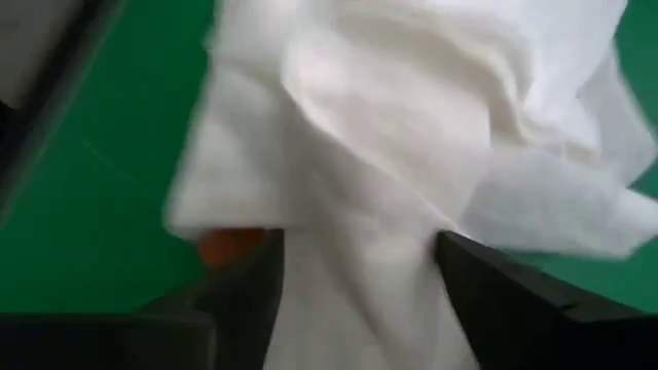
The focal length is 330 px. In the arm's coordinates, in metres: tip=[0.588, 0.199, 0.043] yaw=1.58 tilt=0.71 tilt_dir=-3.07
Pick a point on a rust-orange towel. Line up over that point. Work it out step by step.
Rust-orange towel: pixel (228, 245)
Where the gripper would land: (366, 243)
Offset right in the image ≈ -0.048 m
Offset up in the image ≈ 0.001 m
Image right, in the arm's axes = (cos(yaw), sin(yaw)) = (cos(1.58), sin(1.58)) = (-0.009, 1.000)
Image up, in the arm's axes = (-sin(yaw), cos(yaw)) = (-1.000, -0.009)
Move = offset right * image right + offset up * image up = -0.048 * (-0.009, 1.000) + 0.001 * (-1.000, -0.009) = (-0.001, -0.048) m
Goal = tip + move = (0.588, 0.199) + (-0.001, -0.048) = (0.587, 0.151) m
Distance to move = sqrt((-0.001)^2 + (-0.048)^2) = 0.048 m
Lined up before moving (within 0.02 m)? 0.048 >= 0.02, so no
